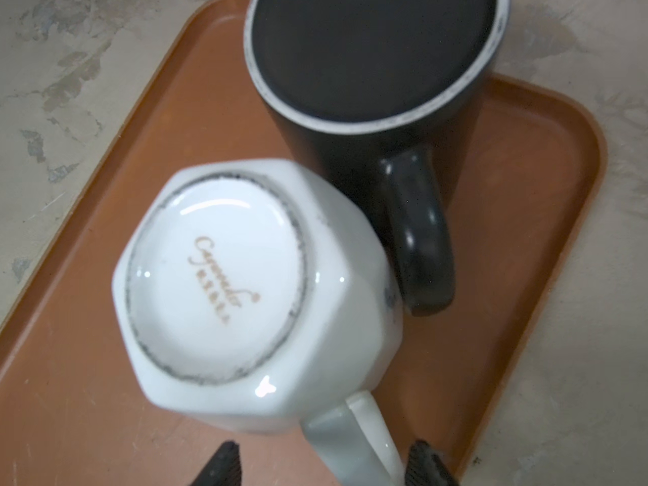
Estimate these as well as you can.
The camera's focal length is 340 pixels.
Q1. To drag the black mug at x=369, y=50 away from the white faceted mug at x=244, y=286, should I pull it rightward in the picture?
(A) yes
(B) no
A1. (A) yes

Q2. A person facing toward the camera: which side of the black mug at x=369, y=50 is the white faceted mug at x=244, y=286 on for them, left or right?
(A) right
(B) left
A2. (A) right

Q3. If the photo is trimmed a little at a time from the bottom, which of the white faceted mug at x=244, y=286 or the black mug at x=369, y=50 gets cut off first?
(A) the black mug
(B) the white faceted mug
A3. (B) the white faceted mug

